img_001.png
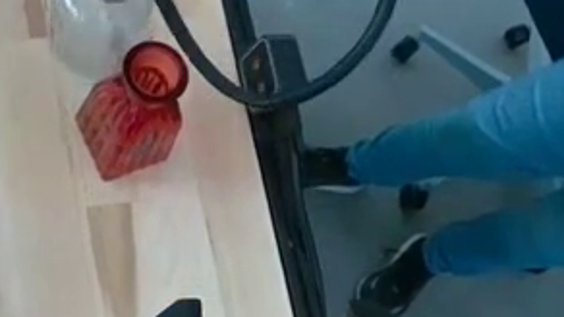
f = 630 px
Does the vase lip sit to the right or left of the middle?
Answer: left
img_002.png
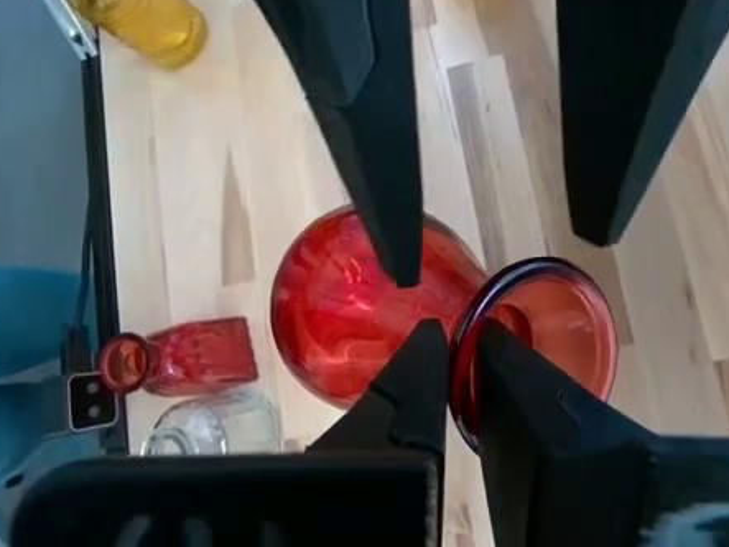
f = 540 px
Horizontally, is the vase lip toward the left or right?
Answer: right
